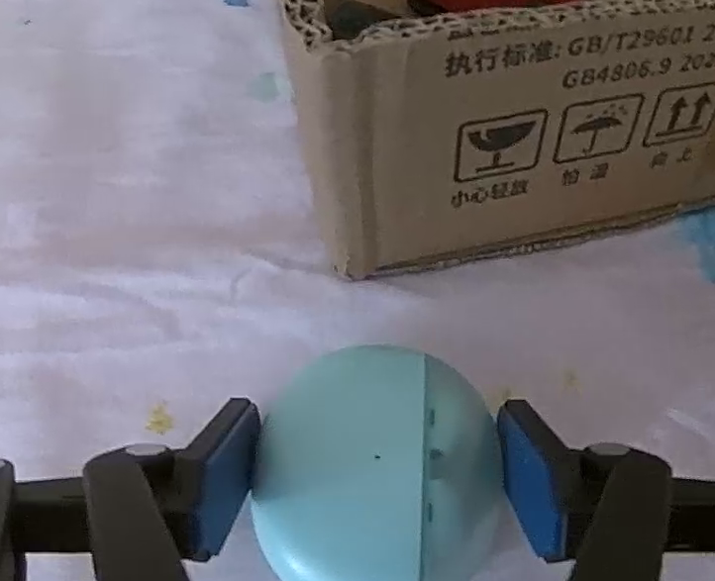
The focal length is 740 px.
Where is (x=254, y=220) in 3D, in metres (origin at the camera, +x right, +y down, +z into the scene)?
(-0.028, -0.019, 0.199)

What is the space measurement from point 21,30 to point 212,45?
0.081 metres

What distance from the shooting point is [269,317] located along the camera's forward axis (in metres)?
0.183

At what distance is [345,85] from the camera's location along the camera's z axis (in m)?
0.131

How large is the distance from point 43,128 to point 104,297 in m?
0.073

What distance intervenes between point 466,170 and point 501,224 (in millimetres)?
25

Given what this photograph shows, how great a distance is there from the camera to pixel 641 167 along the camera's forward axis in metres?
0.173

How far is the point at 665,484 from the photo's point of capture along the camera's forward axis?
8.9 cm

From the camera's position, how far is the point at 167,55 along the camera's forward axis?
0.239 meters

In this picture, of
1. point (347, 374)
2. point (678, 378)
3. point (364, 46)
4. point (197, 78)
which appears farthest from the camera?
point (197, 78)

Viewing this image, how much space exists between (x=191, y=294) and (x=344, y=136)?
67mm

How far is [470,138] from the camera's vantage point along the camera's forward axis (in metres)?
0.150

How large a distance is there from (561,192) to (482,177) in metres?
0.025

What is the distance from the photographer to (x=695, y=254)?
19.0 centimetres

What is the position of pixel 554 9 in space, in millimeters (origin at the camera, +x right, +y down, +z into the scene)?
(37, -53, 129)

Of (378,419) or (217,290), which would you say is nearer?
(378,419)

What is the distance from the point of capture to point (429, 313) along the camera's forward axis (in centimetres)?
18.3

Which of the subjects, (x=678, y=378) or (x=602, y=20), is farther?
(x=678, y=378)

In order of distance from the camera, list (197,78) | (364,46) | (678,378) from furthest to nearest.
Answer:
(197,78) > (678,378) > (364,46)

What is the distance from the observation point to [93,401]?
6.72 inches

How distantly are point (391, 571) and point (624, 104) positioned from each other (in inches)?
4.27

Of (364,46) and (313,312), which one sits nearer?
(364,46)

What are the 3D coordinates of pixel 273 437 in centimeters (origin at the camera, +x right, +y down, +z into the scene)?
(-1.6, 2.9, 14.3)
